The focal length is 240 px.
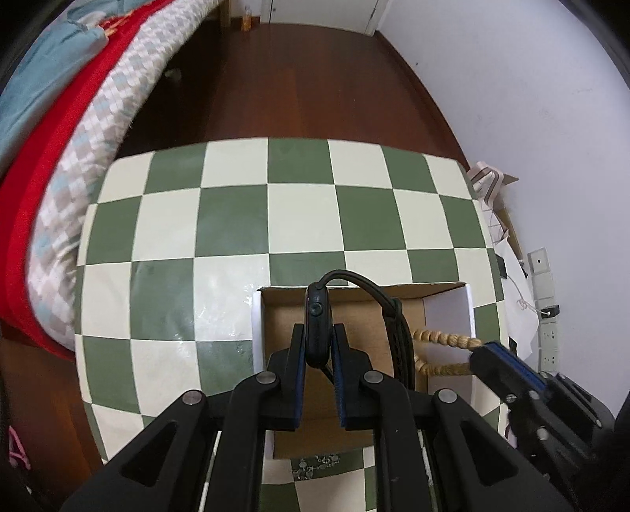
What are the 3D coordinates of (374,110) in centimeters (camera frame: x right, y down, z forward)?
(27.6, -75.7, 96.8)

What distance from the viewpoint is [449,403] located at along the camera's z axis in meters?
0.062

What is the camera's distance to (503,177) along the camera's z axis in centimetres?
56.4

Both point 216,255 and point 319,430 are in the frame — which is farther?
point 216,255

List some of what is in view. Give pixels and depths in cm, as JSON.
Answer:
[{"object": "checked table", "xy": [236, 220], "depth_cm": 23.4}]

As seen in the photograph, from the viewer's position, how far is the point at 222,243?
0.225 m

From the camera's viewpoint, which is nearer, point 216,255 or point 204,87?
point 216,255

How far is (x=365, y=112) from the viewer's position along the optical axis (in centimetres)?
94.7

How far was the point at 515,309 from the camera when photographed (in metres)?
0.537

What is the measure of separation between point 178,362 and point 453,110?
1.386 m

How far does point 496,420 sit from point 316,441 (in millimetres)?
300

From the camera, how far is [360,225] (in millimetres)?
259

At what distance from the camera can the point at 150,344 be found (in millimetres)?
186

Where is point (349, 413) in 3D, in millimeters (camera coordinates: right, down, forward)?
(10, 45, 65)

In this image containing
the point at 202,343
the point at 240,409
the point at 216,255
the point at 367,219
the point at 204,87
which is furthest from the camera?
the point at 204,87

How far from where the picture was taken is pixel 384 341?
0.231m

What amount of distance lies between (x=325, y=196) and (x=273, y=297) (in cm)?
13.7

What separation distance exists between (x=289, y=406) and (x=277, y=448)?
11.8 cm
